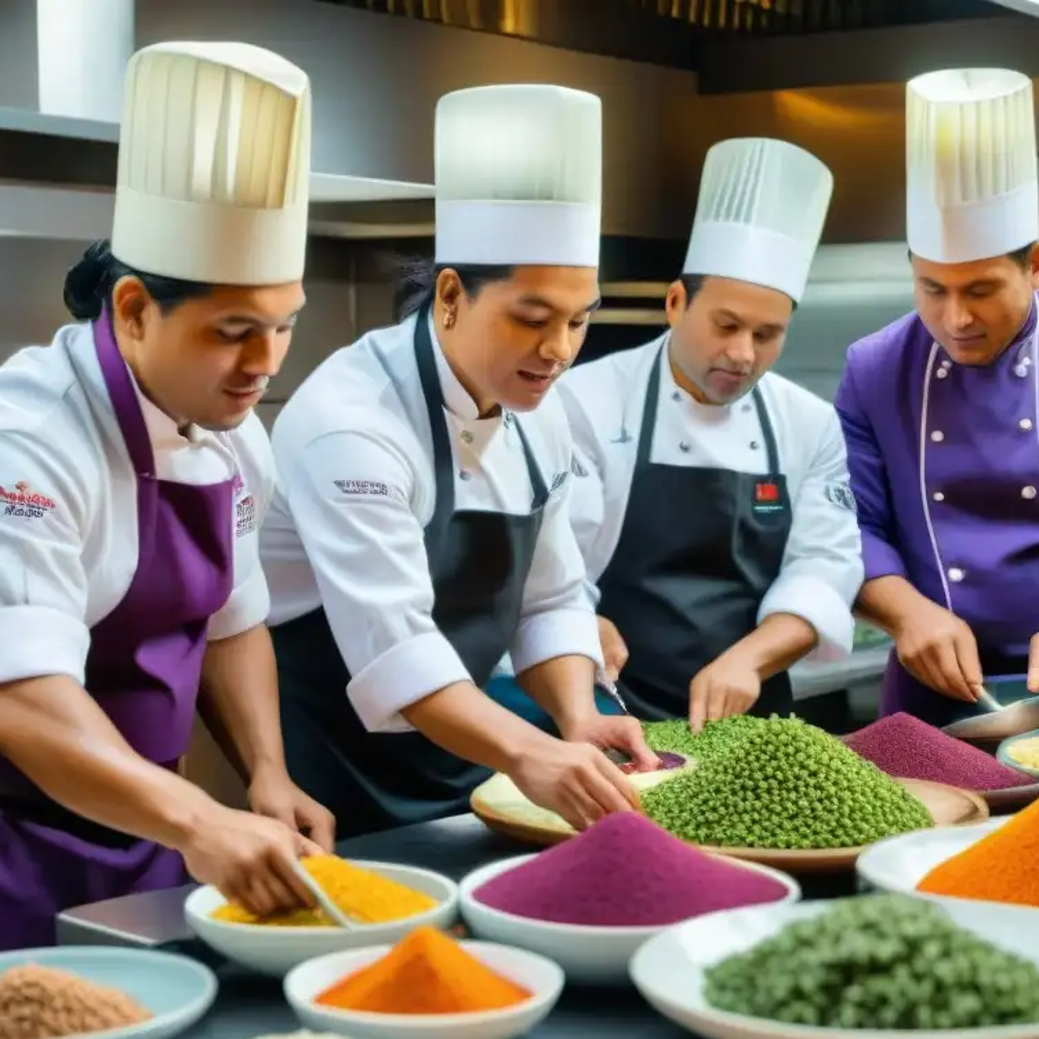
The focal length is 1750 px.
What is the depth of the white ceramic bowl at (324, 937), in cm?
141.5
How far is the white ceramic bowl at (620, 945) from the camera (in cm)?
141.6
